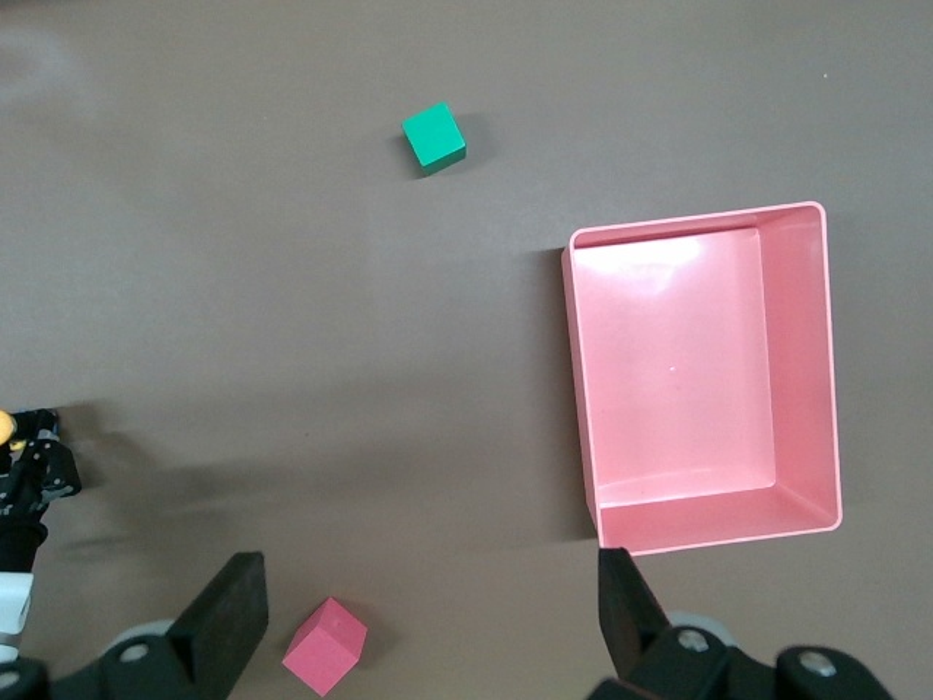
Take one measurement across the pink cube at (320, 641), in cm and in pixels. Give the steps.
Actual span: about 6.9 cm
Opposite edges: (302, 626), (351, 668)
Span in pixels = sqrt((351 - 302)^2 + (668 - 626)^2) = 65 px
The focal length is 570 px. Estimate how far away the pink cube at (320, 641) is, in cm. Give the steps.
Depth = focal length * actual span / span in pixels = 570 * 6.9 / 65 = 60.5 cm
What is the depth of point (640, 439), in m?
0.645
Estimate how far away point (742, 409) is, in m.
0.642
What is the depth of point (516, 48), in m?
0.594
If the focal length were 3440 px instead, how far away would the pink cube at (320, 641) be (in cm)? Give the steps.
Depth = focal length * actual span / span in pixels = 3440 * 6.9 / 65 = 365.2 cm
